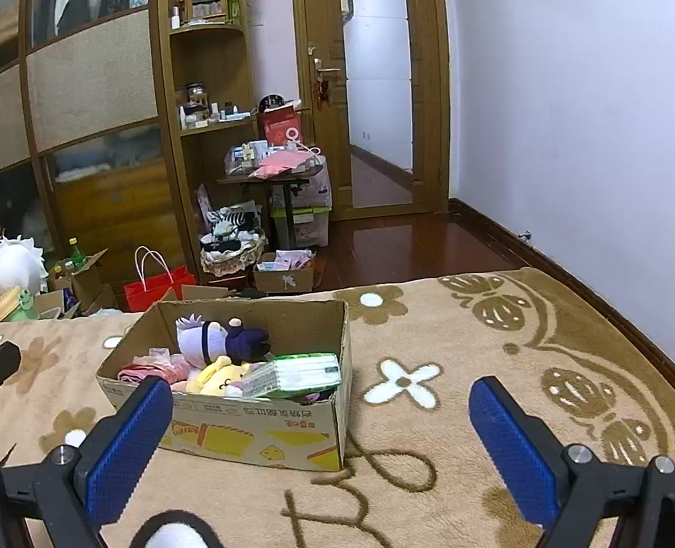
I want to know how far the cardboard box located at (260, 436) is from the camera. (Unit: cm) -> About 28.5 cm.
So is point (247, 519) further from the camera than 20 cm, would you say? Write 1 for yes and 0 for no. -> 1
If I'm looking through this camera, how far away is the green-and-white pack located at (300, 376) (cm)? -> About 24.6 cm.
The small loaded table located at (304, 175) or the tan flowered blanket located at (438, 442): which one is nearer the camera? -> The tan flowered blanket.
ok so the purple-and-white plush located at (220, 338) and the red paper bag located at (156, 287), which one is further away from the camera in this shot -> The red paper bag.
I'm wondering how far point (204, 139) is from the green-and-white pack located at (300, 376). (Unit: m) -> About 1.502 m.
